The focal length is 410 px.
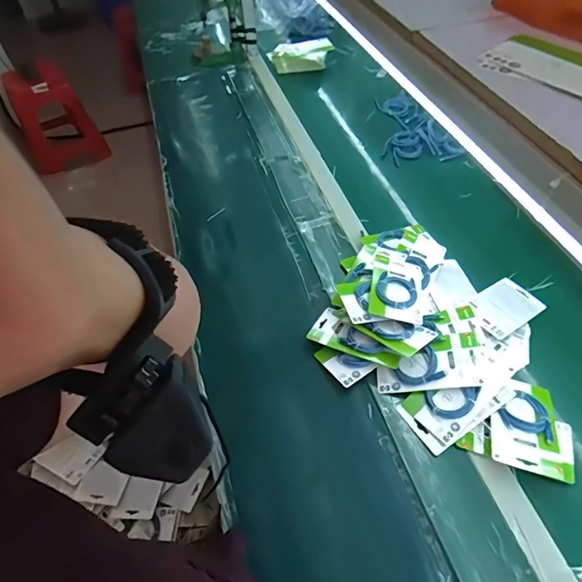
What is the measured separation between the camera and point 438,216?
1077mm

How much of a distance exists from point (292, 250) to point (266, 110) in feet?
1.81

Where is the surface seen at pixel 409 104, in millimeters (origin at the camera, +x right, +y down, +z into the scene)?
(368, -580, 1287)

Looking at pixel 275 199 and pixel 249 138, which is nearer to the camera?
pixel 275 199

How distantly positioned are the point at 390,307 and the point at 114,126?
227.6 centimetres

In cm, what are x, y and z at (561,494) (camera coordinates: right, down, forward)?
(42.9, 32.3, 65.7)

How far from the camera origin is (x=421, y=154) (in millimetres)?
1158

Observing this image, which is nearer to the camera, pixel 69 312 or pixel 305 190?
pixel 69 312

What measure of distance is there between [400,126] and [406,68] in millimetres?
596

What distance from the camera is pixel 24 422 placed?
220 mm

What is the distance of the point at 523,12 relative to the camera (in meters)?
0.64

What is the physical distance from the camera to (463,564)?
1.917ft

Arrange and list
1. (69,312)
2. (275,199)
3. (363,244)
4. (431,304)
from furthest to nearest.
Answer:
1. (275,199)
2. (363,244)
3. (431,304)
4. (69,312)

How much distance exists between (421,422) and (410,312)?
7.55 inches

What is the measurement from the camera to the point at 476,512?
2.037 feet

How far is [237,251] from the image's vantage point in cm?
96.9

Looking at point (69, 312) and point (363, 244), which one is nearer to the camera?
point (69, 312)

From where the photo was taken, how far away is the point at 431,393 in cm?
70.7

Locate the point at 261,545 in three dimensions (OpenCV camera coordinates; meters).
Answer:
(-0.051, 0.445, 0.724)

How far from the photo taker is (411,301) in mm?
774

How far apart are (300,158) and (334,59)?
57.1 centimetres

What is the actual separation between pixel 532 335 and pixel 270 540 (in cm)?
62.6

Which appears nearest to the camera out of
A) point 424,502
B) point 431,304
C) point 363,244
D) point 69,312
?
point 69,312
